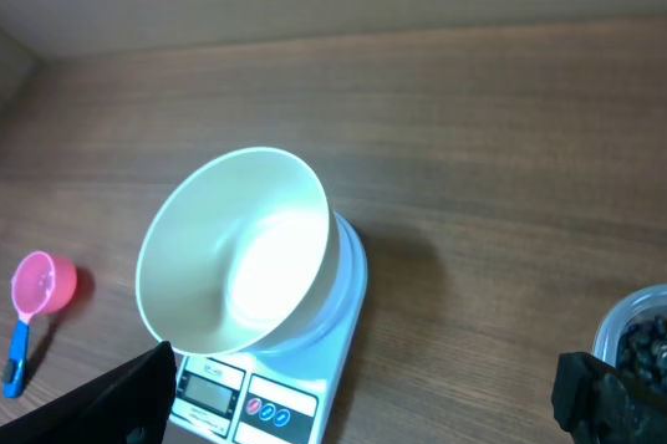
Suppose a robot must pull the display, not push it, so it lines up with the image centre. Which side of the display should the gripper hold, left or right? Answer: right
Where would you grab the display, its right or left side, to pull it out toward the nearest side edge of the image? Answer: left
